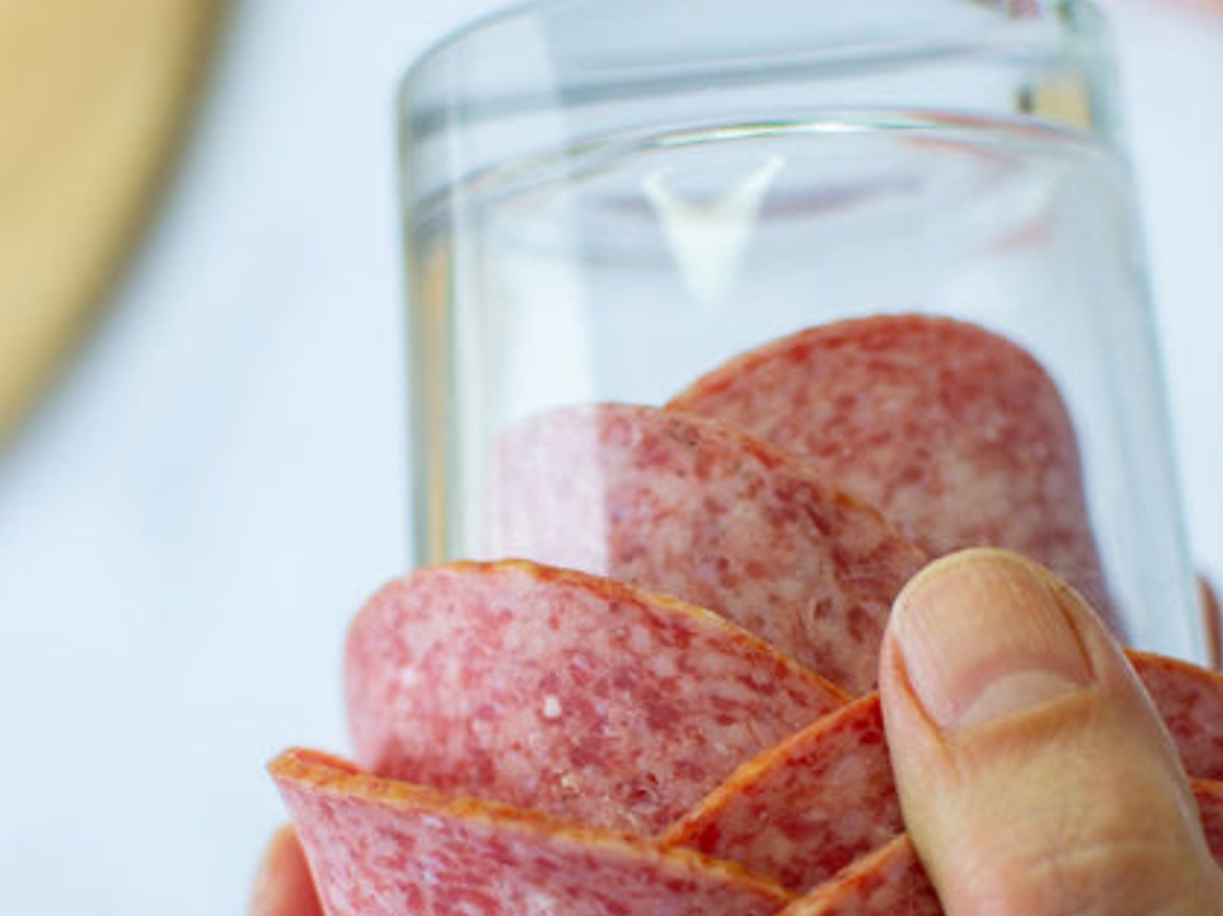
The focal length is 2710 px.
Input: What depth would a depth sensor at the camera report for the clear drinking glass at pixel (782, 218)?
Output: Depth: 24.0 centimeters.
